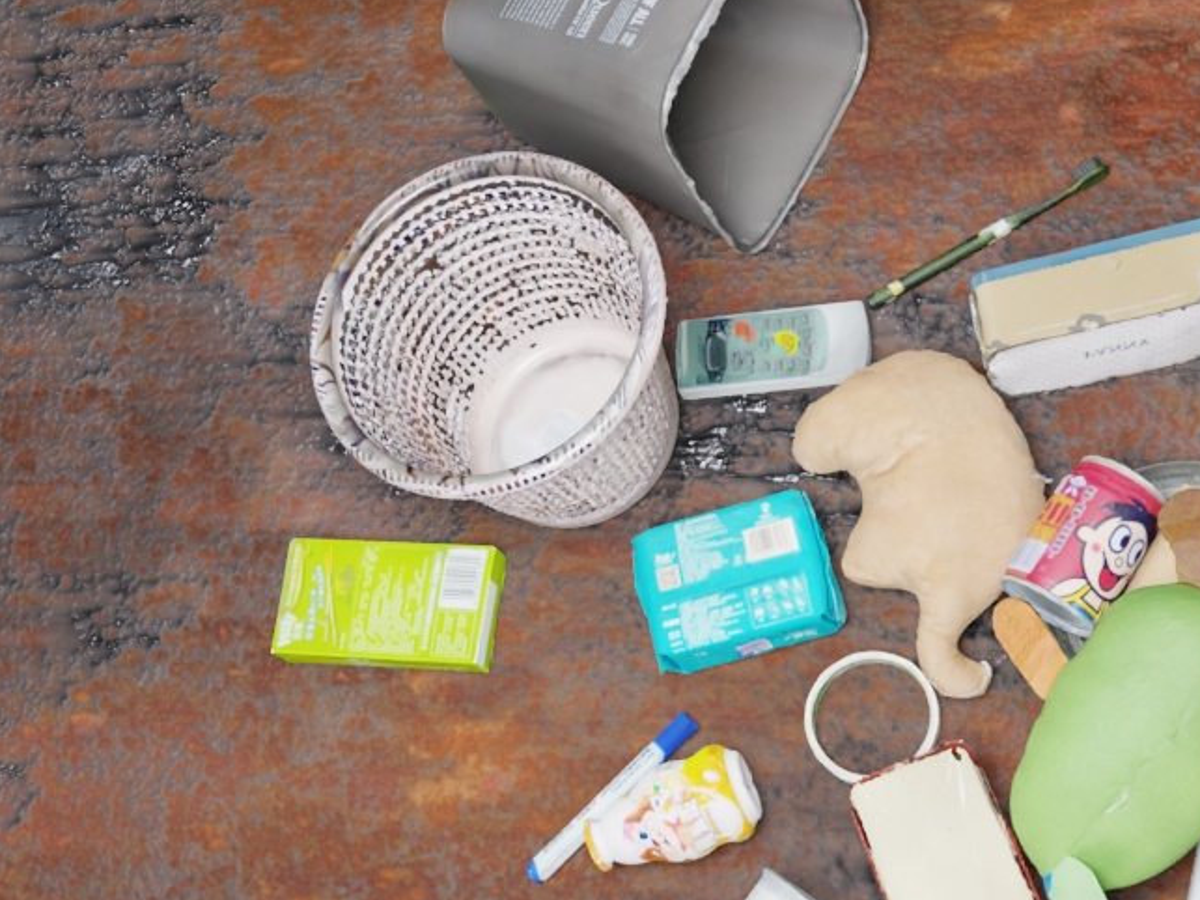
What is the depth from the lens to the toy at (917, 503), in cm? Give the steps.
Opposite edges: (847, 379), (987, 689)
Actual span across the line of sight ≈ 21.6 cm
Span in the image = sqrt((987 - 847)^2 + (689 - 379)^2) = 340 px
Focal length ≈ 1710 px
Distance from the camera = focal length * actual span / span in the image = 1710 * 21.6 / 340 = 108.6 cm
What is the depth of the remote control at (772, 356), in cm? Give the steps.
Opposite edges: (675, 362), (871, 340)
Actual span across the line of sight ≈ 13.6 cm
Span in the image = sqrt((871 - 675)^2 + (362 - 340)^2) = 197 px
Distance from the camera = focal length * actual span / span in the image = 1710 * 13.6 / 197 = 118.1 cm
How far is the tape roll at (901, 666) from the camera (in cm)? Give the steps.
Opposite edges: (802, 717), (941, 717)
Actual span across the line of sight ≈ 8.8 cm
Span in the image = 941 - 802 = 139 px
Distance from the camera = focal length * actual span / span in the image = 1710 * 8.8 / 139 = 108.3 cm
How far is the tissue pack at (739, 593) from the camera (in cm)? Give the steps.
Opposite edges: (641, 606), (830, 553)
Actual span across the line of sight ≈ 12.8 cm
Span in the image = sqrt((830 - 641)^2 + (606 - 553)^2) = 196 px
Distance from the camera = focal length * actual span / span in the image = 1710 * 12.8 / 196 = 111.7 cm
